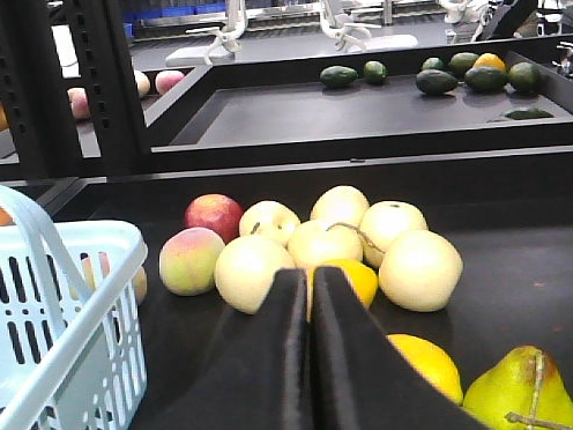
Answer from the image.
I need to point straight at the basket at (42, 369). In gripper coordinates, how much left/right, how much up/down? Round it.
left 0.14 m / down 0.15 m
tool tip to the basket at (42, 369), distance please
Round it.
0.26 m
